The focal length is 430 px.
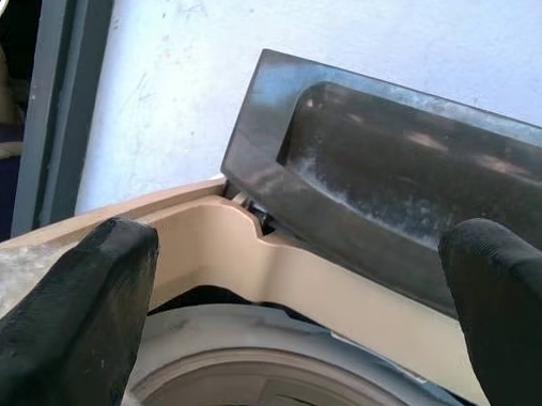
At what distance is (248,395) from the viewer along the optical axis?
0.47 metres

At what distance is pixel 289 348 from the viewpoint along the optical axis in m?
0.47

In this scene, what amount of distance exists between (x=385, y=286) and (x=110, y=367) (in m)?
0.37

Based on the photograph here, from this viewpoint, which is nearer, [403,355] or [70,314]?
[70,314]

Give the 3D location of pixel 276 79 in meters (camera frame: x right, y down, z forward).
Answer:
(0.005, -0.125, 0.439)

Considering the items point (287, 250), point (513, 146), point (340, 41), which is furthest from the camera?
point (340, 41)

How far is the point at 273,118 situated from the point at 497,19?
1.063ft

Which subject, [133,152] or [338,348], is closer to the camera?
[338,348]

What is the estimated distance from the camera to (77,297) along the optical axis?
6.4 centimetres

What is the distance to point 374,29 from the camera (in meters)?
0.58

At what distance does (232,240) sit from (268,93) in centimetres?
15.8

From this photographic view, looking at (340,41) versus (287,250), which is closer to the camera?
(287,250)

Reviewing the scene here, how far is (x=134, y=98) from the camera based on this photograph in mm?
726

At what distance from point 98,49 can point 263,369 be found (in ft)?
1.92

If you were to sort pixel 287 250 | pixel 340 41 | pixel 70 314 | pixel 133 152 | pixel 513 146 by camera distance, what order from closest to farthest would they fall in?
pixel 70 314
pixel 513 146
pixel 287 250
pixel 340 41
pixel 133 152

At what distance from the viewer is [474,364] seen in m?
0.09

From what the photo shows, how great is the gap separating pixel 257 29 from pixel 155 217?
0.38 meters

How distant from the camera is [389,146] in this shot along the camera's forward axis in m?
0.41

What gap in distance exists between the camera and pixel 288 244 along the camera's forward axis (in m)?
0.45

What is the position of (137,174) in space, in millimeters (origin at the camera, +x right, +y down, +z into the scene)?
(-232, -49, 743)

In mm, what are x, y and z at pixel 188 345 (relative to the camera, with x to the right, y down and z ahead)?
(-84, 145, 434)

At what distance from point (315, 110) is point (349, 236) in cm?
12.9

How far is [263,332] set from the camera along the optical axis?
1.540 feet
